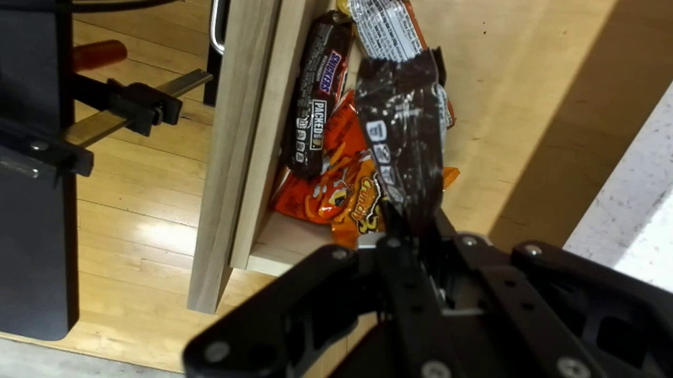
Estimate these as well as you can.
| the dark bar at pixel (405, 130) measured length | 2.1 inches |
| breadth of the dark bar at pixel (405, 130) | 1.0 inches |
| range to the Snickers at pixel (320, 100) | 11.1 inches |
